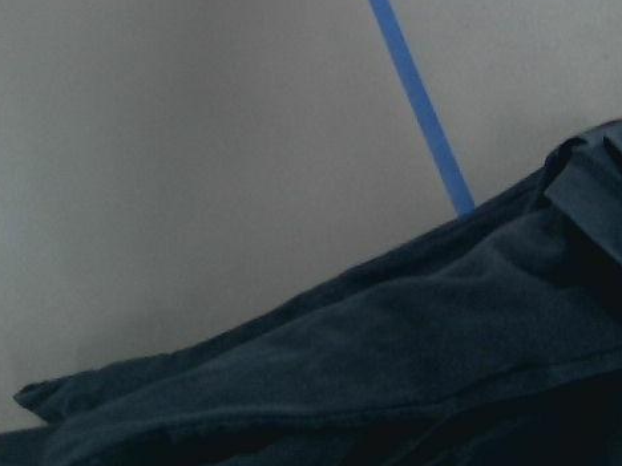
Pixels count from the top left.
How far is the spot at pixel [182, 85] from me, looking through this camera in centimetres? -> 36.2 cm
Based on this photo, what's the distance between the spot at pixel [118, 210] and the spot at pixel [166, 81] in centimetres? -> 8.1 cm
How far away from the viewer does the spot at pixel [118, 210] sit in centimetres? -> 36.3 cm
Distance between the spot at pixel [303, 142] and the spot at pixel [235, 263] please
Give it in centimetres. -> 7.5 cm
Report the depth value at the spot at pixel [306, 149]. Give it in centimetres. -> 33.2 cm
Depth of the spot at pixel [235, 263] from the viewer in centimetres? -> 33.5 cm
